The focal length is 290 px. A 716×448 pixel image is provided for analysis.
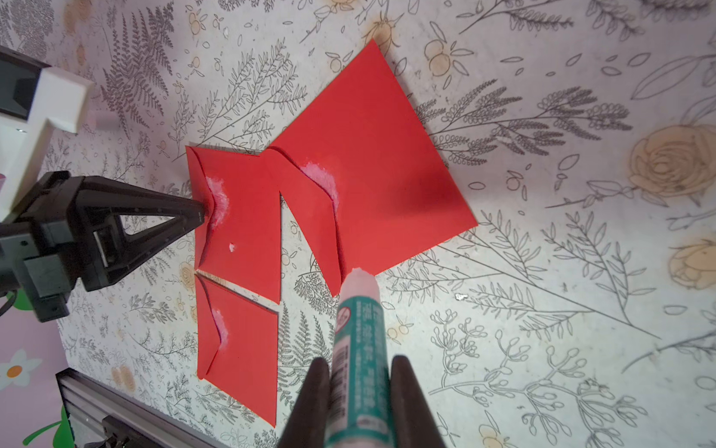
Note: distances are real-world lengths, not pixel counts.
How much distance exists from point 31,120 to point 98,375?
441 mm

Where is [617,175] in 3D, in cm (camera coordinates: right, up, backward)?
(10.6, 1.9, -11.7)

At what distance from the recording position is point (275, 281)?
22.1 cm

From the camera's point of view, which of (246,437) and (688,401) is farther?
(246,437)

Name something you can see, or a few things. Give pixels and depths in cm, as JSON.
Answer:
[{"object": "glue stick", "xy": [359, 383], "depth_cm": 7.7}]

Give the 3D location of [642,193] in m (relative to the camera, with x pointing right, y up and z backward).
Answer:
(0.114, 0.011, -0.115)

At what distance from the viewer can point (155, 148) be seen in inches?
10.34

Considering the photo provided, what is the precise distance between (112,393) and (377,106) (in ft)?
1.78

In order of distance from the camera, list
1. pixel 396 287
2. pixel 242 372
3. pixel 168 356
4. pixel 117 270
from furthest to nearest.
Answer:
pixel 168 356 → pixel 242 372 → pixel 117 270 → pixel 396 287

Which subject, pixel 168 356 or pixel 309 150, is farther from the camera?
pixel 168 356

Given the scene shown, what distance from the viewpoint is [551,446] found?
149mm

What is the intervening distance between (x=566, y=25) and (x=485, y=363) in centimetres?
15.2

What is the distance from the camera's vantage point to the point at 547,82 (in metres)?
0.12

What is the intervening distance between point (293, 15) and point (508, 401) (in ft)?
0.78

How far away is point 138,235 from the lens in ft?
0.69

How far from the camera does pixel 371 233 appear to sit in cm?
17.1

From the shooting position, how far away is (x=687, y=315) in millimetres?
116

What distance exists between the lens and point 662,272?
0.383ft
